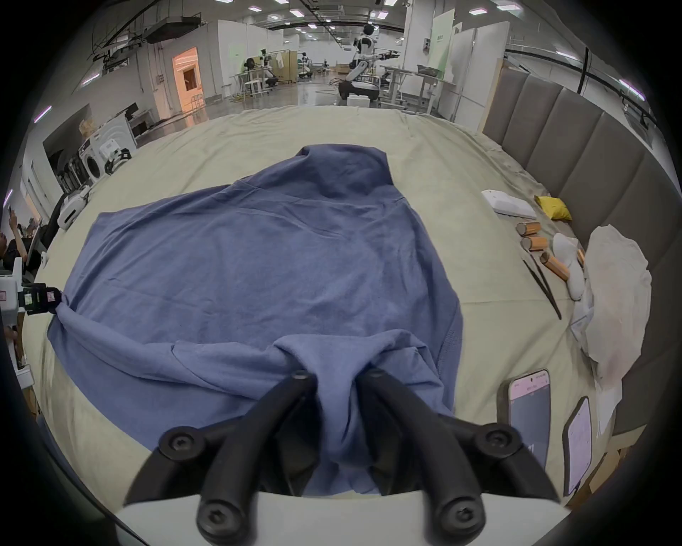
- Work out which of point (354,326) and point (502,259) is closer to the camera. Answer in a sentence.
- Out of point (354,326) and point (502,259), closest to the camera is point (354,326).
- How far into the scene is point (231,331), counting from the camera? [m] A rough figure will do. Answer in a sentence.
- From where the picture was taken, point (231,331) is about 0.15 meters away.
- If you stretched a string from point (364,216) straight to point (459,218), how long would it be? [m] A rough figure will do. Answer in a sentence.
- Point (364,216) and point (459,218) sit about 0.14 meters from each other.
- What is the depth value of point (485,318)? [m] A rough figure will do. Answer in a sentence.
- Point (485,318) sits 0.16 meters from the camera.
